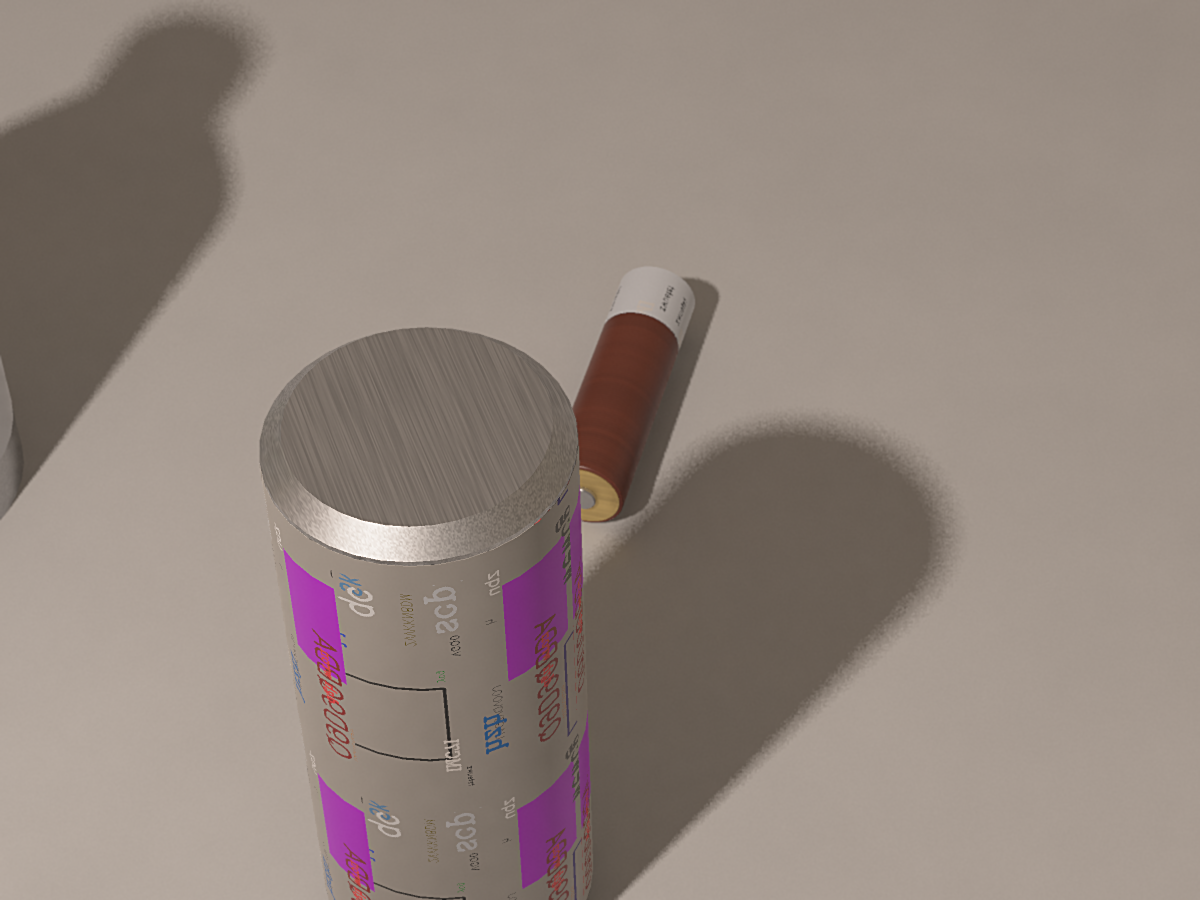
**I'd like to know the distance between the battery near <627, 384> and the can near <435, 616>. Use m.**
roughly 0.179 metres

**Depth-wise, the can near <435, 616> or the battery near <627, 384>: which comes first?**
Closer: the can

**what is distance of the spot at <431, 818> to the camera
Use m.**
Roughly 0.510 metres.

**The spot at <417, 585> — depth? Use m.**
Looks like 0.462 metres.

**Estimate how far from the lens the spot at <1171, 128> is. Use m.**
Roughly 0.720 metres.

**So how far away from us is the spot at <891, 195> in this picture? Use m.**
0.705 metres from the camera.

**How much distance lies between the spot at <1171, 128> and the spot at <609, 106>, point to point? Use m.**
I'd say 0.142 metres.

